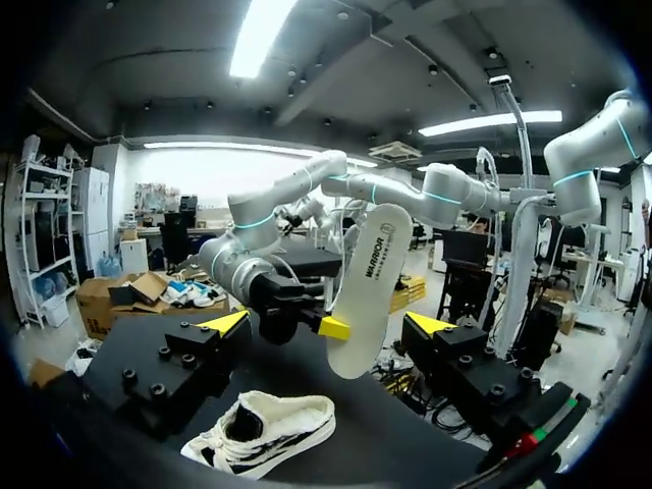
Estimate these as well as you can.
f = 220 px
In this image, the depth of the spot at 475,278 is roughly 146.5 cm.
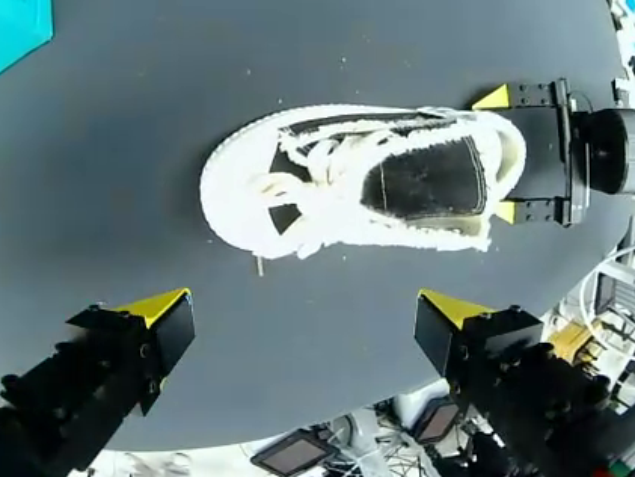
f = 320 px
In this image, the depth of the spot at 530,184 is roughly 29.9 cm.
